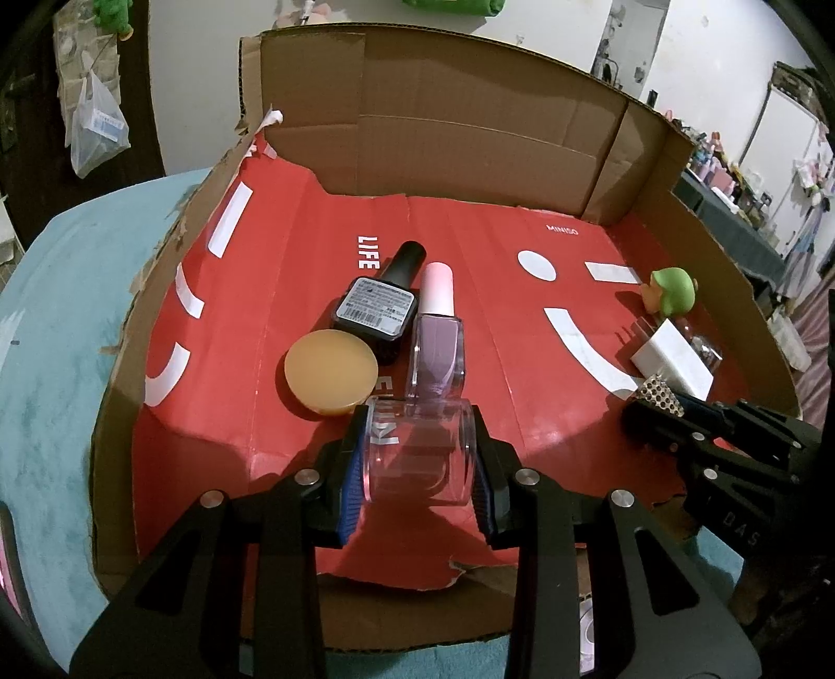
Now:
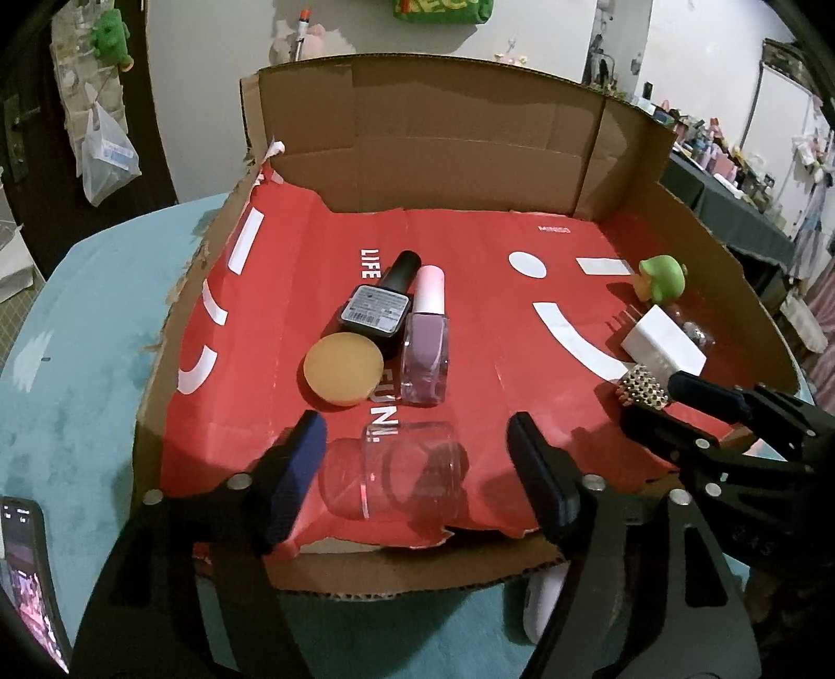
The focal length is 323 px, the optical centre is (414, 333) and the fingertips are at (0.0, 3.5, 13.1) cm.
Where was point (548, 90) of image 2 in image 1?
[570, 84]
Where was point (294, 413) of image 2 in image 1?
[282, 425]
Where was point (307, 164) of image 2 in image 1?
[304, 138]
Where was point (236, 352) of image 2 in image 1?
[213, 351]
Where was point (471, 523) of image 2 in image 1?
[484, 558]
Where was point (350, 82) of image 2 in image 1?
[361, 52]
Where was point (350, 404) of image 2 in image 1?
[338, 414]
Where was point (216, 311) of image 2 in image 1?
[191, 301]
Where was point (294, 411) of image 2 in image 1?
[283, 422]
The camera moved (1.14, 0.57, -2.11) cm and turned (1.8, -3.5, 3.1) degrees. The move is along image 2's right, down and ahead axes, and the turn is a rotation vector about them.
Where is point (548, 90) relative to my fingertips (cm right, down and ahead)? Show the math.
Same point in image 1: (570, 84)
Lens distortion: too large to triangulate
Estimated depth ≈ 18.8 cm
Right of the camera ≈ 10.8 cm
Down from the camera ≈ -19.5 cm
From the fingertips = (right, down, depth) − fingertips = (10.8, -19.5, 18.8) − (0.0, 3.5, 13.1) = (10.8, -23.0, 5.7) cm
Between the fingers? no
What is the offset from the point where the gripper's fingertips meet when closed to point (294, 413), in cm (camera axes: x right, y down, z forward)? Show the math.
Same point in image 1: (282, 425)
Lens distortion: too large to triangulate
Estimated depth ≈ 13.9 cm
Right of the camera ≈ -5.6 cm
Down from the camera ≈ 3.7 cm
From the fingertips = (right, down, depth) − fingertips = (-5.6, 3.7, 13.9) − (0.0, 3.5, 13.1) = (-5.6, 0.2, 0.8) cm
Between the fingers? no
